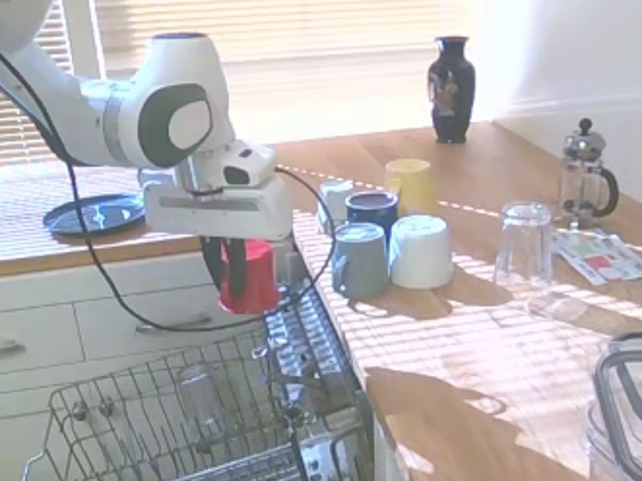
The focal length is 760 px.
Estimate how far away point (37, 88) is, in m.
0.790
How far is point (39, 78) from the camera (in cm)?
78.9
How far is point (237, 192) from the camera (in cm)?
90.8
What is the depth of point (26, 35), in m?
0.646
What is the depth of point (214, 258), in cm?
99.5
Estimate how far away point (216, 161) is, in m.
0.891
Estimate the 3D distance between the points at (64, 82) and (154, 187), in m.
0.183
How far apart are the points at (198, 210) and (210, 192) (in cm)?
4.1
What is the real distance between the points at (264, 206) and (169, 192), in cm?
13.5
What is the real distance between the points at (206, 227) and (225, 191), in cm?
7.5
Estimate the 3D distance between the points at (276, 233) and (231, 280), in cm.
11.4
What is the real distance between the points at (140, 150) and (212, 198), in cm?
16.5
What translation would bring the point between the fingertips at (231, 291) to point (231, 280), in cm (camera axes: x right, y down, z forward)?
0.3, -1.7, -2.7
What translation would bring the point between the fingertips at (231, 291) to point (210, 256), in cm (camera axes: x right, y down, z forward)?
-2.4, -4.7, -3.3
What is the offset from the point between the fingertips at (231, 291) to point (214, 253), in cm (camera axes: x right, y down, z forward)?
-1.8, -5.2, -3.9
